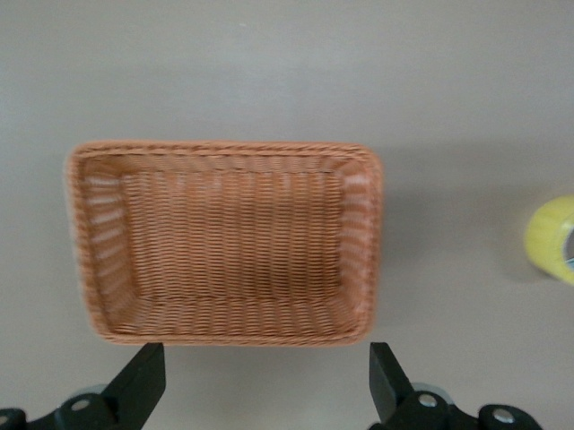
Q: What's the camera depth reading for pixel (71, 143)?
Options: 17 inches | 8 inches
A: 17 inches
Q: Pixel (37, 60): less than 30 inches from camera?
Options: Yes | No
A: Yes
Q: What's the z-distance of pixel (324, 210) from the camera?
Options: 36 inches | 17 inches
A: 17 inches
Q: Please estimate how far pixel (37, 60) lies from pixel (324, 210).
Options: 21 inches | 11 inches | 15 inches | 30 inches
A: 15 inches
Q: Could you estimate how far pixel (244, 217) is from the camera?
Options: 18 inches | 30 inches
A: 18 inches
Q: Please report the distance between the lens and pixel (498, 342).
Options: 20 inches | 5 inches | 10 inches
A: 20 inches
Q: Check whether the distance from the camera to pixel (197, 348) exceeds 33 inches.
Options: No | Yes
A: No
